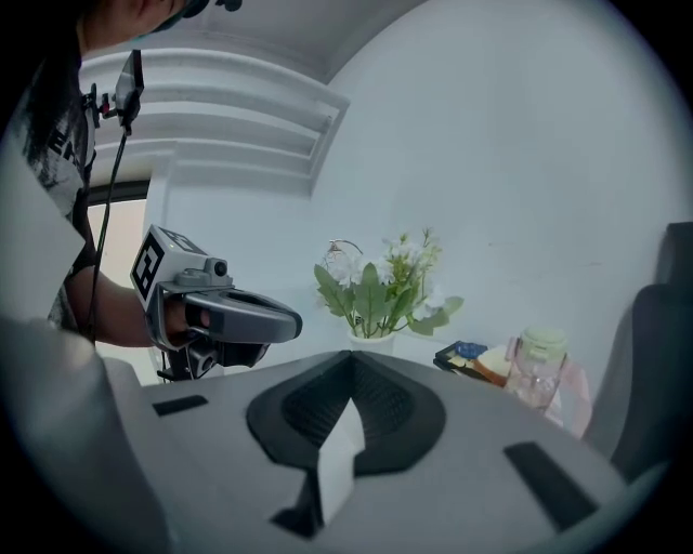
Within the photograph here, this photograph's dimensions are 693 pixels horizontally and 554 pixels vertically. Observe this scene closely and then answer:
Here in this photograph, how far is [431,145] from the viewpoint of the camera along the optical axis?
1.412 feet

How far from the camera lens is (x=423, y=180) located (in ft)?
1.569

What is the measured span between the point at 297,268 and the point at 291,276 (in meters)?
0.064

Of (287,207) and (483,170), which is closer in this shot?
(483,170)

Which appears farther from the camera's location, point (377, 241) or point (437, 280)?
point (377, 241)

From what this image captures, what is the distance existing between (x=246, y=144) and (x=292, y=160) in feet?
1.158

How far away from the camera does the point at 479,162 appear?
33.4 cm

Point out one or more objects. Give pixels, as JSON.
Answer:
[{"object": "clear bottle", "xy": [536, 367]}]

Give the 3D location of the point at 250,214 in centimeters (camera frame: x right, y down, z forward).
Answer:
(-60.1, -36.8, 88.1)

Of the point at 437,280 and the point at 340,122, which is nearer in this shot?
the point at 437,280

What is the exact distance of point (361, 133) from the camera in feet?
2.178

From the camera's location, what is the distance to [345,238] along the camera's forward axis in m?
0.840

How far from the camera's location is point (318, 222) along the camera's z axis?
1048mm

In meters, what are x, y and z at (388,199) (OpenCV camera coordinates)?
(0.155, -0.298, 0.604)

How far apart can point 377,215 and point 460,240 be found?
349 mm

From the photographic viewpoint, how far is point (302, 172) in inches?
42.92

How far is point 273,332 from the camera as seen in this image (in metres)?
0.123

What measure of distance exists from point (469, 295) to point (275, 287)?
99.0 centimetres
